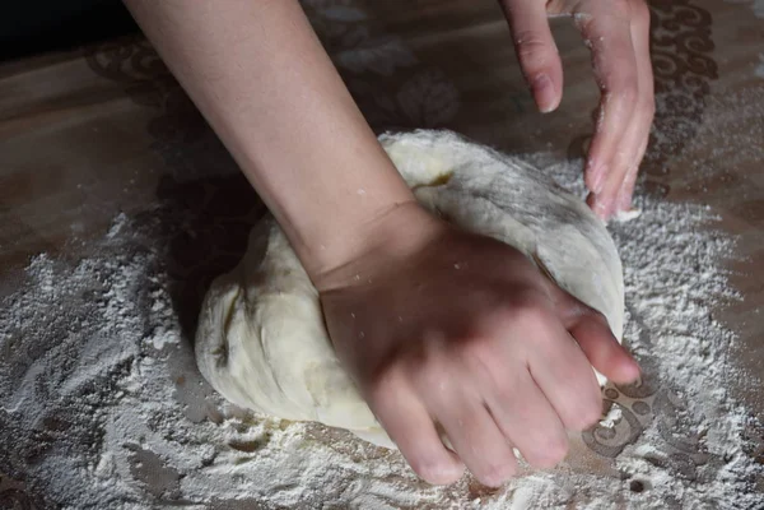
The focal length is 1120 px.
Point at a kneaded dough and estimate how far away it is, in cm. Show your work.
Location: (288, 314)
Edges: (200, 367), (578, 199)
Size in pixels = sqrt((578 - 200)^2 + (367 - 199)^2) = 414 px
Physical size: about 22.5 cm
Distance from the camera = focal length * physical size / size in pixels = 1120 * 22.5 / 414 = 60.9 cm
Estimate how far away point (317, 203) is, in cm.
54.8
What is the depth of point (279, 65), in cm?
52.6
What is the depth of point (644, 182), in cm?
76.7
